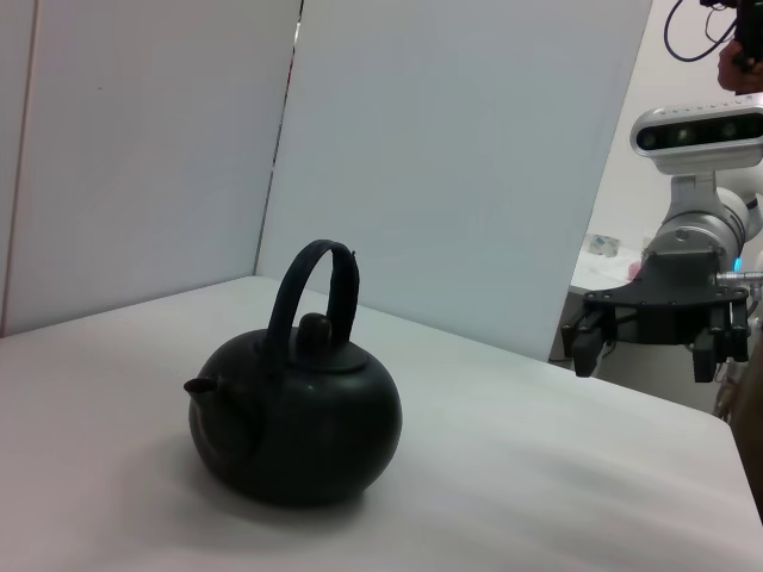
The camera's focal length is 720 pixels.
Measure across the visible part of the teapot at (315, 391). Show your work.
Physical size: about 11.9 cm
Edge pixels: (248, 333), (391, 457)
Apparent size = sqrt((391 - 248)^2 + (457 - 333)^2) = 189 px
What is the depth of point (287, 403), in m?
0.408
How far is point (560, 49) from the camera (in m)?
0.815
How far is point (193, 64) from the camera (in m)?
0.735
